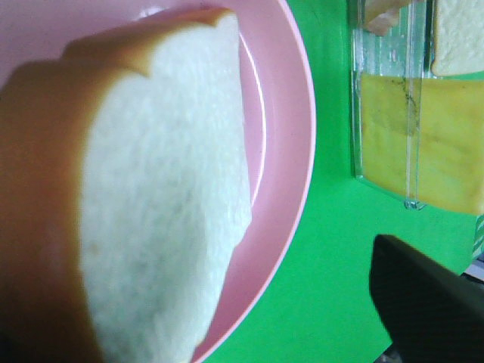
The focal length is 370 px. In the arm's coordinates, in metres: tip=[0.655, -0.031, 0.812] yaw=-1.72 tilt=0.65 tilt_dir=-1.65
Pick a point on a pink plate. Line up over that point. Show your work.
Pink plate: pixel (35, 28)
Going straight down, the gripper lands at: (142, 189)
Offset right in the picture: about -0.036 m
Offset up in the picture: about 0.069 m
Picture right, in the arm's axes = (cos(yaw), sin(yaw)) = (cos(-1.72), sin(-1.72)) = (-0.149, -0.989)
Picture up, in the arm's axes = (-sin(yaw), cos(yaw)) = (0.989, -0.149)
Move = offset right * picture right + offset up * picture up = -0.036 * (-0.149, -0.989) + 0.069 * (0.989, -0.149) = (0.074, 0.025) m
New position = tip + move = (0.655, -0.031) + (0.074, 0.025) = (0.729, -0.006) m
Distance to move = sqrt(0.074^2 + 0.025^2) = 0.078 m
Lined up before the move (within 0.02 m)? 0.078 >= 0.02, so no
